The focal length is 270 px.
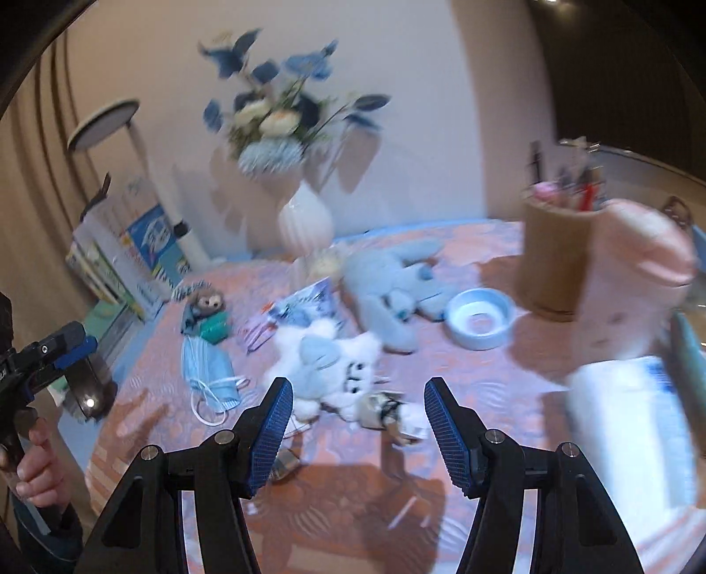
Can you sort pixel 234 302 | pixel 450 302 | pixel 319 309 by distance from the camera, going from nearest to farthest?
1. pixel 450 302
2. pixel 319 309
3. pixel 234 302

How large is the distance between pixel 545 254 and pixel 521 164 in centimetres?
26.8

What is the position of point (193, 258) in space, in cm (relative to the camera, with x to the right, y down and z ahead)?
(-37.0, -12.4, 53.3)

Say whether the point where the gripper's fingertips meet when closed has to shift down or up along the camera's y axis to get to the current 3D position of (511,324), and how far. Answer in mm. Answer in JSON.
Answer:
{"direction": "up", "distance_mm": 26}

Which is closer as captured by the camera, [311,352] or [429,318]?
[311,352]

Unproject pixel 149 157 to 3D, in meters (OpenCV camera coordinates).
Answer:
(-0.425, -0.321, 0.371)

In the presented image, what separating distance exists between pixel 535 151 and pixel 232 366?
0.403m

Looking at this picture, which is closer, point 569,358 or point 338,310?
point 569,358

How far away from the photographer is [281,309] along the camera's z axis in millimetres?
322

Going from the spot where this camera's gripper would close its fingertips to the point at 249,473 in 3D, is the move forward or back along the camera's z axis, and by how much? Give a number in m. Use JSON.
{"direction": "back", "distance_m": 0.067}

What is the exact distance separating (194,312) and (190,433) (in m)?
0.196

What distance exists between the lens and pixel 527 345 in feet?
0.718

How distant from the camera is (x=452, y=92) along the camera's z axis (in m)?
0.297

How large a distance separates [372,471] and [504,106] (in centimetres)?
50.7

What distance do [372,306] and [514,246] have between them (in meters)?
0.229

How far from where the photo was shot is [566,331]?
0.702 feet

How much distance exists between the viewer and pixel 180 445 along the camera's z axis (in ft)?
0.758

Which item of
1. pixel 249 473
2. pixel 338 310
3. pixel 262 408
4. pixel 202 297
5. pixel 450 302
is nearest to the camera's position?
pixel 249 473

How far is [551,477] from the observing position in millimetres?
55

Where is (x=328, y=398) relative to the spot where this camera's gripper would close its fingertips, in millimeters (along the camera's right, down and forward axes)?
(-23, 31, 80)

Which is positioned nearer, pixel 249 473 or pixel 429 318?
pixel 249 473

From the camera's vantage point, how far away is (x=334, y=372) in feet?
0.681

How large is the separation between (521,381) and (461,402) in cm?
5.7

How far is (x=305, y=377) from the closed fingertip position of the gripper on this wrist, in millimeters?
84

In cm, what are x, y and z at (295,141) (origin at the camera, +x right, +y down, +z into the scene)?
(-8.3, -23.8, 31.8)

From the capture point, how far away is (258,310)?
38.1 centimetres

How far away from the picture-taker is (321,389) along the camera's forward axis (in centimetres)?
20.4
